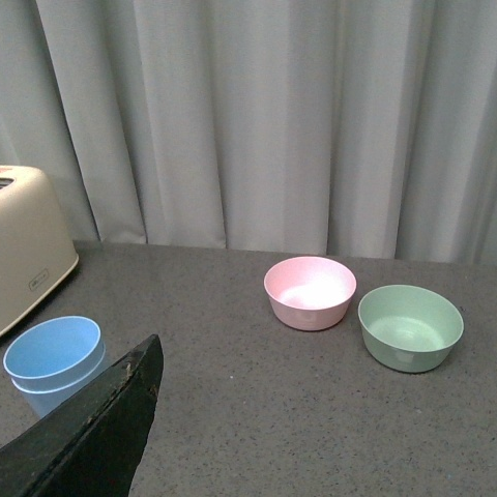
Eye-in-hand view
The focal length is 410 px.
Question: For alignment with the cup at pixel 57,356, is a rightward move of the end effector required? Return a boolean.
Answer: false

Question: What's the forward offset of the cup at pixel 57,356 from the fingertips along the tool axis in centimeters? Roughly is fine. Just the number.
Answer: 21

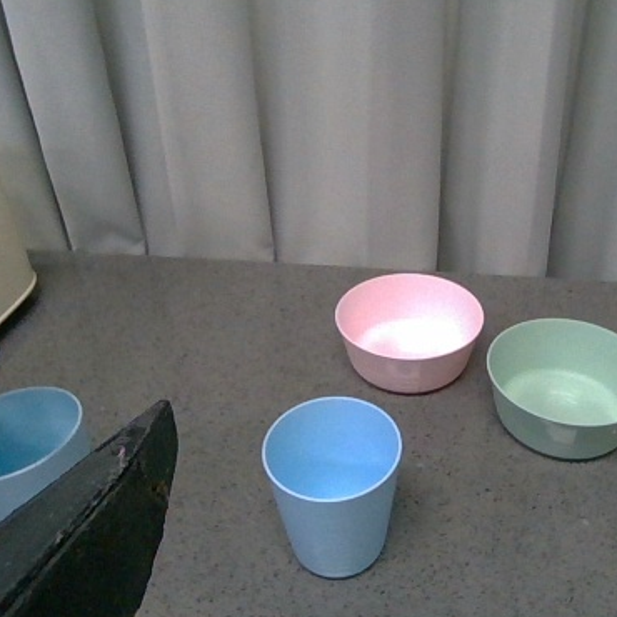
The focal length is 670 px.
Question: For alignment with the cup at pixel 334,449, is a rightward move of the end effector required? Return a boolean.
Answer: false

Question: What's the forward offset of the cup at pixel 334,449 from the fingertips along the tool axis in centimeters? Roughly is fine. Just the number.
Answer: 22

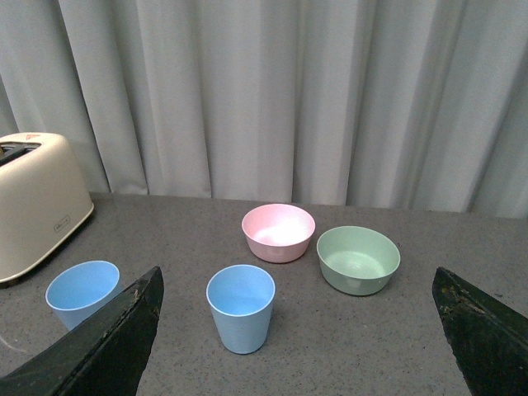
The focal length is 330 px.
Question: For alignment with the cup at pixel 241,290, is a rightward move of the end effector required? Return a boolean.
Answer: false

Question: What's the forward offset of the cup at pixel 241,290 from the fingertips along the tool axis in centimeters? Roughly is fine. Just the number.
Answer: 22

